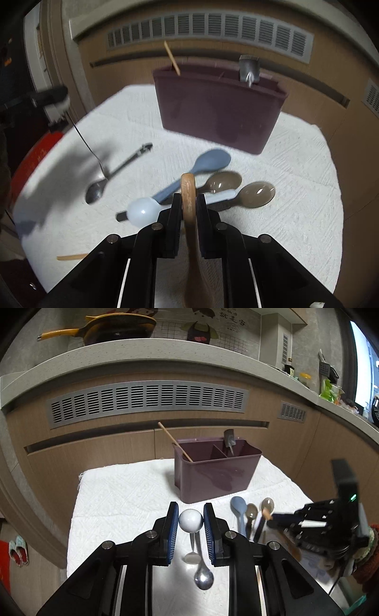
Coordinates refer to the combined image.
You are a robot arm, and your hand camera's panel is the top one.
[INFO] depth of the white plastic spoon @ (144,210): 155mm.
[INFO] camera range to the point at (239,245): 64mm.
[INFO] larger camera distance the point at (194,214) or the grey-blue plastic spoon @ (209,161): The grey-blue plastic spoon @ (209,161).
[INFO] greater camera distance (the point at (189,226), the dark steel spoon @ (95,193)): The dark steel spoon @ (95,193).
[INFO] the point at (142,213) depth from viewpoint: 153mm.
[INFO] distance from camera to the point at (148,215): 152mm.
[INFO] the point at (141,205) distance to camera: 159mm.
